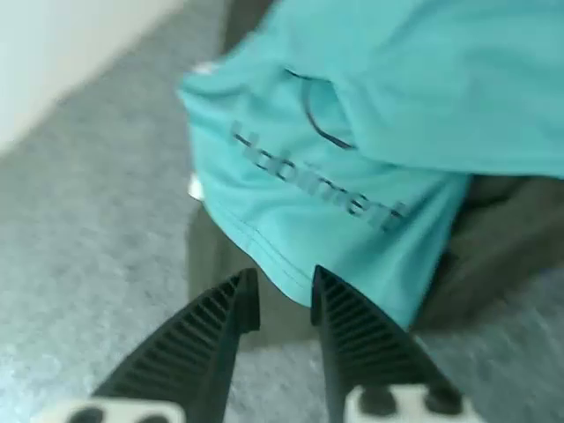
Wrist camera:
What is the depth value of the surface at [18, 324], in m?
The surface at [18, 324] lies at roughly 0.33 m from the camera.
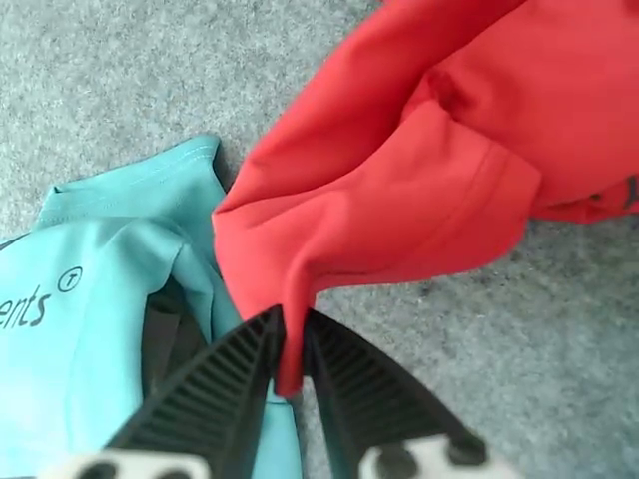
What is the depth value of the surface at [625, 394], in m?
The surface at [625, 394] lies at roughly 0.17 m from the camera.
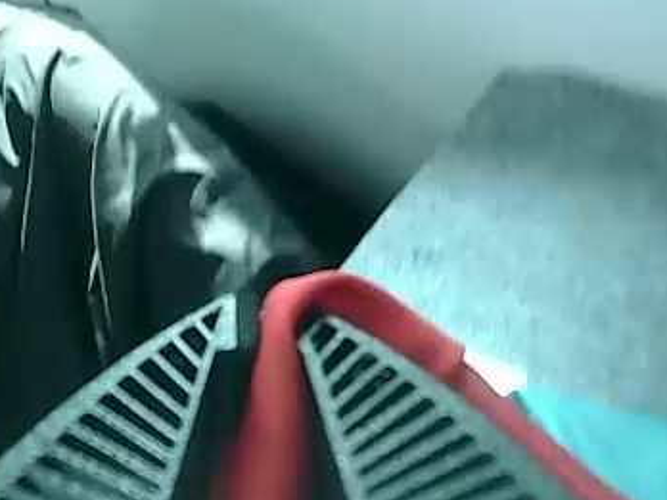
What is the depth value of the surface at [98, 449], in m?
The surface at [98, 449] lies at roughly 0.10 m from the camera.
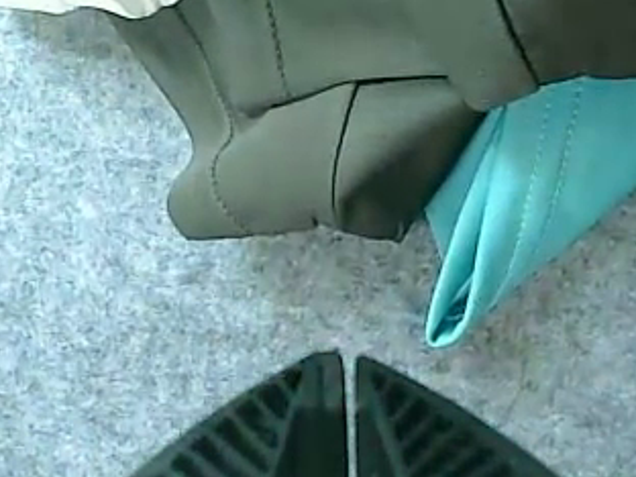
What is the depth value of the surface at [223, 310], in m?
The surface at [223, 310] lies at roughly 0.26 m from the camera.
